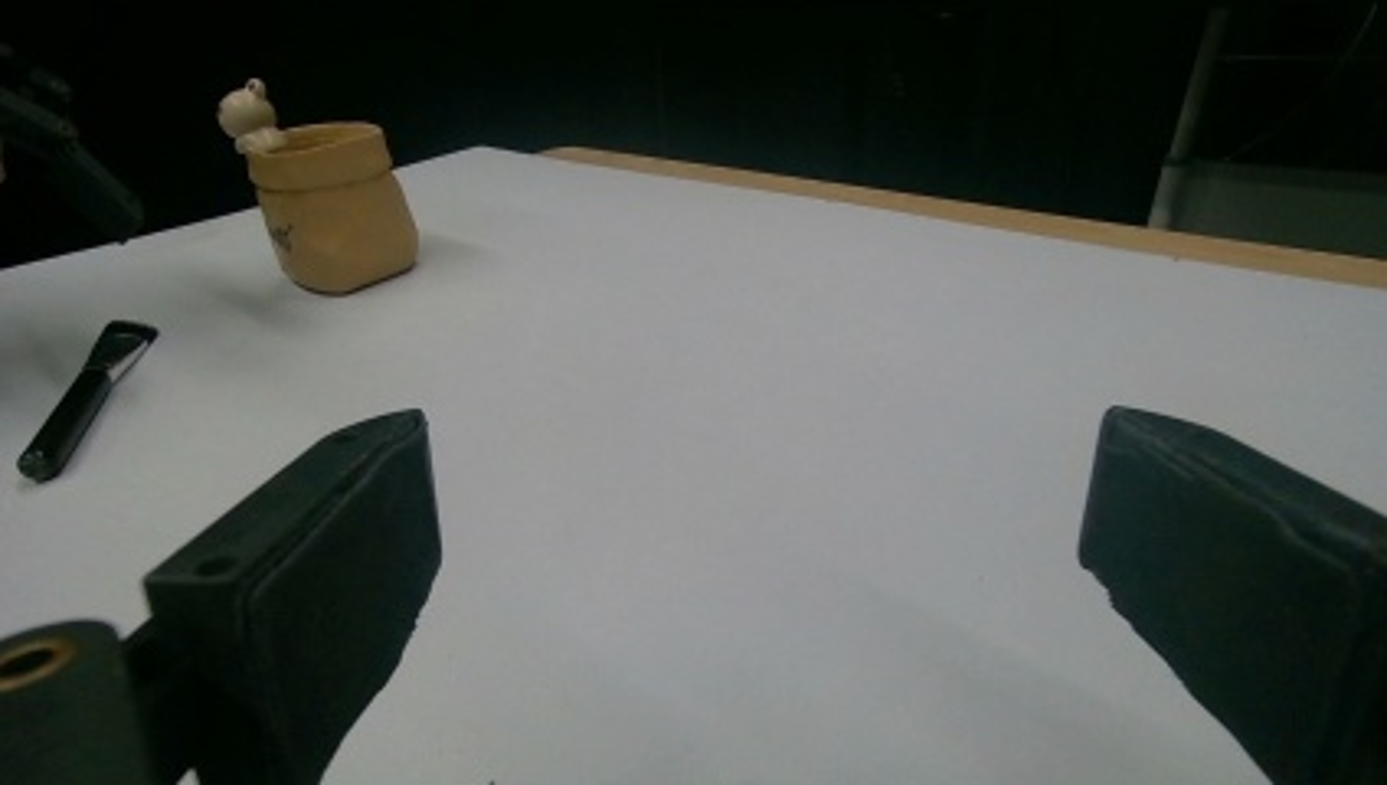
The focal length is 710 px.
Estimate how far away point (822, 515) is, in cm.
21.3
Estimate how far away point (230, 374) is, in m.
0.320
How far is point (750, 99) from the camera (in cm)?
151.0
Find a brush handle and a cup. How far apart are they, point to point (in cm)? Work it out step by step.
Brush handle: pixel (76, 420), depth ≈ 28.0 cm
Cup: pixel (335, 204), depth ≈ 37.0 cm
Offset in the image plane ≈ 12.4 cm
Depth offset = 37.0 - 28.0 = 9.0 cm
Total distance = √(offset in the image plane² + depth offset²) = √(12.4² + 9.0²) = 15.3 cm
